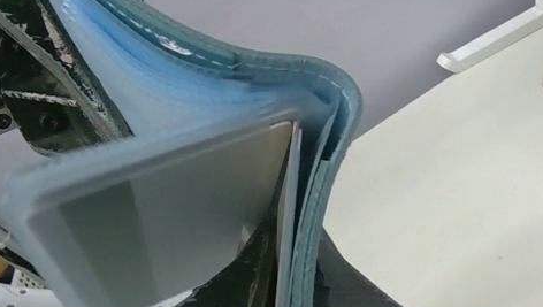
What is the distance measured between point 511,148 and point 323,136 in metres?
0.559

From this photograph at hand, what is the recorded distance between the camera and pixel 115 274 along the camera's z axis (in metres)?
0.102

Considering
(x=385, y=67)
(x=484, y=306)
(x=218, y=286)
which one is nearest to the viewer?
(x=218, y=286)

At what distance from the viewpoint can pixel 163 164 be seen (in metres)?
0.093

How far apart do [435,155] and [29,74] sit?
553 millimetres

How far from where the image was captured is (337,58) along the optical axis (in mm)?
710

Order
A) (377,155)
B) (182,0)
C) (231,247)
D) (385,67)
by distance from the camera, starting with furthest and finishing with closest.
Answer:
(385,67) > (377,155) > (182,0) > (231,247)

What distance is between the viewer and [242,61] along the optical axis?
4.02 inches

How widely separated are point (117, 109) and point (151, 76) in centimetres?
2.6

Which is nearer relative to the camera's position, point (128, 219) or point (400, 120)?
point (128, 219)

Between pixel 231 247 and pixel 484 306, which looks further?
pixel 484 306

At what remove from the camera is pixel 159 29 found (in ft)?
0.342

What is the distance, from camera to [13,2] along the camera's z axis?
0.150 meters

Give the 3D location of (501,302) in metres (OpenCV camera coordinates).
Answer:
(0.224, 0.146, 0.468)

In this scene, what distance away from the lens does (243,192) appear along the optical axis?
108mm

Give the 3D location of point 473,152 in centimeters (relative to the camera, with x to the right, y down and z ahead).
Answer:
(25.3, -0.1, 61.2)

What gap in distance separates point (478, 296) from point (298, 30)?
0.399m

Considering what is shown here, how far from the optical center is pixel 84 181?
0.086 m

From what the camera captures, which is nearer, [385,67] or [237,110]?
[237,110]

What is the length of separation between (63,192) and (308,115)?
4.8 centimetres

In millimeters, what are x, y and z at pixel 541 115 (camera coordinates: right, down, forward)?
(332, -47, 596)

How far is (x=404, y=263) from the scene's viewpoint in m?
0.553
